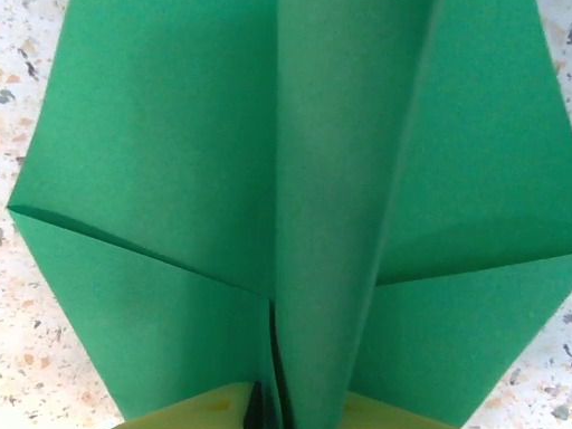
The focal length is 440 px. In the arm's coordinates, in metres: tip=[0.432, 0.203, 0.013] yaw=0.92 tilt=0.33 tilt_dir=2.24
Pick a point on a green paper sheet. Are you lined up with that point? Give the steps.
Green paper sheet: at (229, 172)
Where the gripper would land: (278, 403)
Offset right in the picture ≈ -0.008 m
Offset up in the picture ≈ 0.049 m
Picture right, in the arm's axes = (cos(yaw), sin(yaw)) = (cos(0.92), sin(0.92)) = (0.606, 0.796)
Picture up, in the arm's axes = (-sin(yaw), cos(yaw)) = (-0.796, 0.606)
Move = offset right * picture right + offset up * picture up = -0.008 * (0.606, 0.796) + 0.049 * (-0.796, 0.606) = (-0.044, 0.023) m
Target = tip + move = (0.432, 0.203) + (-0.044, 0.023) = (0.388, 0.226) m
Distance to move = sqrt((-0.044)^2 + 0.023^2) = 0.050 m
Lined up (within 0.02 m)? 0.050 >= 0.02, so no
